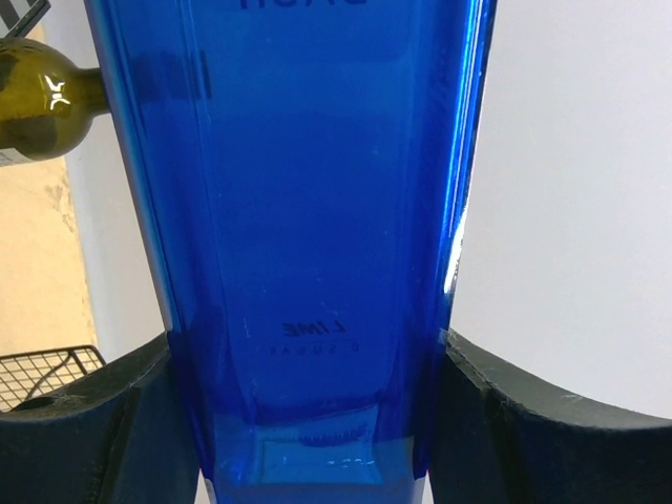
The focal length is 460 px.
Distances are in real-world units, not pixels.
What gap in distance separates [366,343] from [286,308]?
19 millimetres

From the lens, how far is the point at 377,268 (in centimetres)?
8.8

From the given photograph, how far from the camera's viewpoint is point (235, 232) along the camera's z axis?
0.274ft

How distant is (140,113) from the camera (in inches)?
2.90

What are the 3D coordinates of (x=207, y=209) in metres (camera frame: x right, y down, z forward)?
(-0.023, -0.008, 0.081)

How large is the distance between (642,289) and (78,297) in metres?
0.79

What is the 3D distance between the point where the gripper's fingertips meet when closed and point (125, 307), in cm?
62.1

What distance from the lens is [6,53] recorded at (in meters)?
0.26

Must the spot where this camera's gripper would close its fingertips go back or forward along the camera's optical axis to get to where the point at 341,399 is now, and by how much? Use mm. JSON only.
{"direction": "back", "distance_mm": 47}

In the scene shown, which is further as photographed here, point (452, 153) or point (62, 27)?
point (62, 27)

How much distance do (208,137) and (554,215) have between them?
0.64m

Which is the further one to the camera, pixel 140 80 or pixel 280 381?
pixel 280 381

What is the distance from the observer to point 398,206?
0.08 m

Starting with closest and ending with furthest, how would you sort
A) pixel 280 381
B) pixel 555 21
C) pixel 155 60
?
1. pixel 155 60
2. pixel 280 381
3. pixel 555 21

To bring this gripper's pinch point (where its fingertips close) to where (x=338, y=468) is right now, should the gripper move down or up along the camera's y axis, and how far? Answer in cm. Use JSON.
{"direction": "down", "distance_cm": 2.4}

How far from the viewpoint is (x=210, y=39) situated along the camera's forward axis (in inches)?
2.71

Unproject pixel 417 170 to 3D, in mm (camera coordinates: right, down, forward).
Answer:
(14, -14, 80)

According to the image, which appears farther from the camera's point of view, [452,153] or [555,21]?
[555,21]

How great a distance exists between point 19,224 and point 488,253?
59.5 centimetres

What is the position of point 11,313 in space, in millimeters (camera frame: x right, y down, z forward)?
(-360, 68, 484)

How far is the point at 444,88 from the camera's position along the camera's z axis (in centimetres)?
7.5

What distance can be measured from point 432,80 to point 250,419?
7.9 centimetres

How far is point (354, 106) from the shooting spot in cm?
7.5

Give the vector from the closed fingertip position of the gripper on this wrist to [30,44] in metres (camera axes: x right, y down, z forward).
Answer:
(-0.178, -0.155, 0.122)

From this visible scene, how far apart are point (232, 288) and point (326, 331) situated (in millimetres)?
21

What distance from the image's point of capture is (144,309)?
682mm

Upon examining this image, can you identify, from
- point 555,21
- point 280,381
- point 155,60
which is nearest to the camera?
point 155,60
